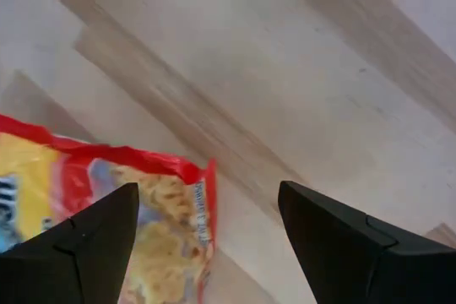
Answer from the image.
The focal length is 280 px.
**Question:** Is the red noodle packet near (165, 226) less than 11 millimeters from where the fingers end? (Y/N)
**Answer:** N

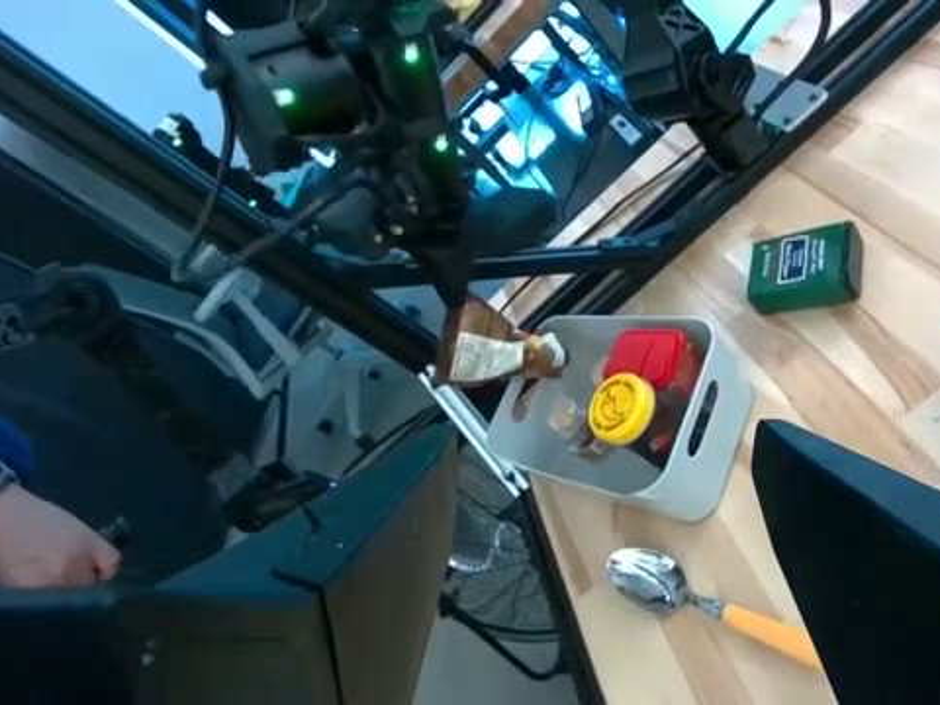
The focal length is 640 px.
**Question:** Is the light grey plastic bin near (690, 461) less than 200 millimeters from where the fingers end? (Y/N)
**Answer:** N

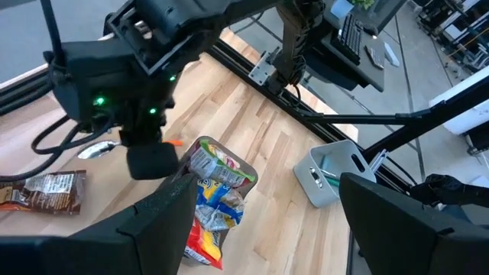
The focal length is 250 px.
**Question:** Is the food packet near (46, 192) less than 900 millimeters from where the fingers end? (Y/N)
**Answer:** Y

